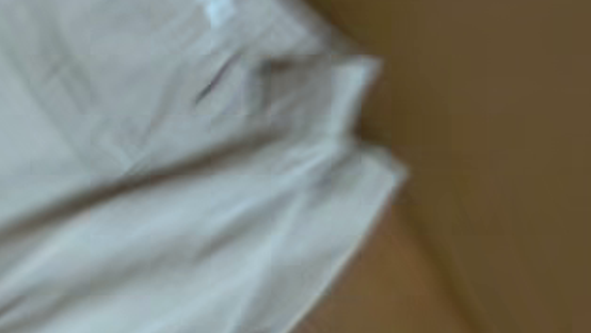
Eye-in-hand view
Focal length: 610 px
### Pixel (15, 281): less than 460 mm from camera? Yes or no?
yes

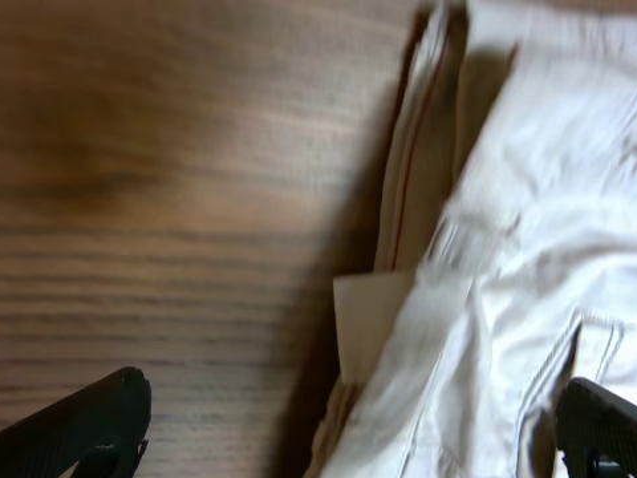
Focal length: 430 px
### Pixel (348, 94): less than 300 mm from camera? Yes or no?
yes

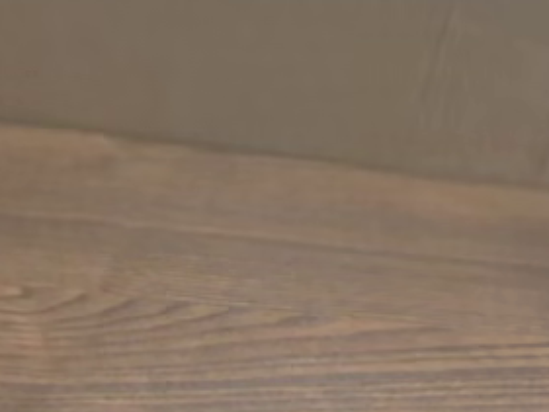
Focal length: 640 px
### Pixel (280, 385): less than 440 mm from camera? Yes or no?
yes

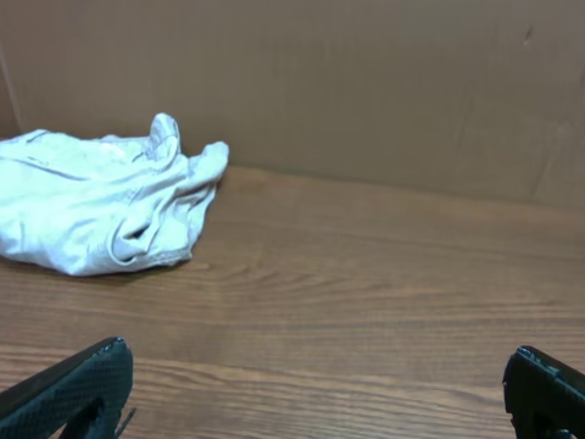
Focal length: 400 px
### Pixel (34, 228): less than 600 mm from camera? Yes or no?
yes

